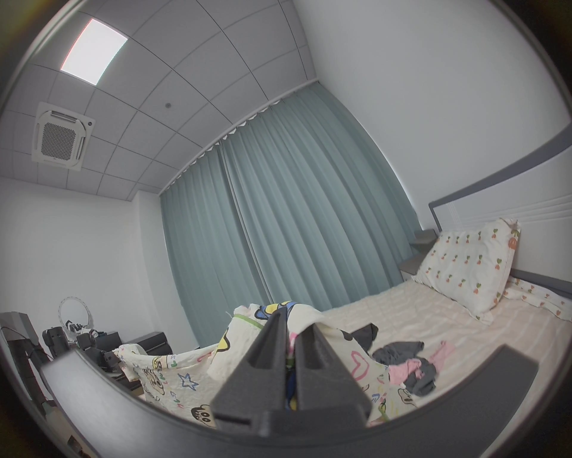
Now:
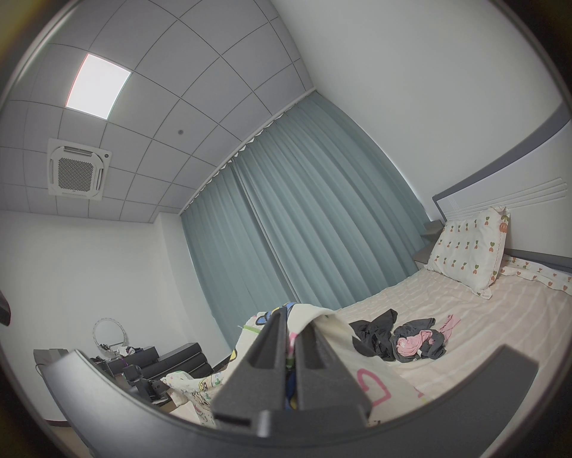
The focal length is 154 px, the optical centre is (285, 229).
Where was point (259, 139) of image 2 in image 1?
[251, 124]
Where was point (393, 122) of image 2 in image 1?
[396, 117]
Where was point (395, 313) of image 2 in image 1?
[375, 329]
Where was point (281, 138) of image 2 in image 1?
[274, 125]
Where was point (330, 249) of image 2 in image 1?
[310, 248]
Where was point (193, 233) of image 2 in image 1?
[171, 216]
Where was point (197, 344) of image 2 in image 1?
[162, 334]
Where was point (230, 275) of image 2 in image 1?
[203, 265]
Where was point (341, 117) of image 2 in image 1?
[340, 111]
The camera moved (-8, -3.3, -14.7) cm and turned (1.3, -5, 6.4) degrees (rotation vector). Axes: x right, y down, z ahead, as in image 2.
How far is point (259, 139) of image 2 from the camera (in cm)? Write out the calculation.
Same point in image 1: (251, 124)
Lens distortion: too large to triangulate
Depth by eye: about 210.2 cm
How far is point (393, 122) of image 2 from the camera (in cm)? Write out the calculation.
Same point in image 1: (396, 117)
Lens distortion: too large to triangulate
Depth by eye: about 89.1 cm
